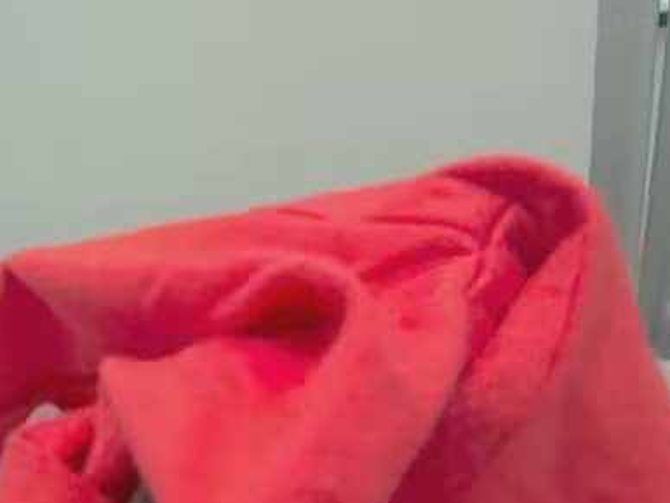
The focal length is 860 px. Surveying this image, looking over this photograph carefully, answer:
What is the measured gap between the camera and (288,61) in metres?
0.703

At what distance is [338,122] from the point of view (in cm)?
70.9

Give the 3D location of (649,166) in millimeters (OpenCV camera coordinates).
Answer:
(214, -56, 648)

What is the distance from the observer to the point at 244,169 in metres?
0.755

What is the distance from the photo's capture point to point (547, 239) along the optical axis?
0.393 ft

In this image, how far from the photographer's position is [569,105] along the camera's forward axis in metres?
0.643

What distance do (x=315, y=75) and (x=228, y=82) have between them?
3.07 inches

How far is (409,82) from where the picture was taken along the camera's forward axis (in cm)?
67.6

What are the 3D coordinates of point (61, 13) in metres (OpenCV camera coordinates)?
(-0.241, -0.211, 0.766)

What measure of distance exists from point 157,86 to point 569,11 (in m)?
0.333

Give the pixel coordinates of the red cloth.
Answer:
(401, 482)

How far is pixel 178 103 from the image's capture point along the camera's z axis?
755 mm

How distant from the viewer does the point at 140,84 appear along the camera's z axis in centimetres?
76.3

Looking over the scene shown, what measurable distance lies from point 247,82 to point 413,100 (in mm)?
137
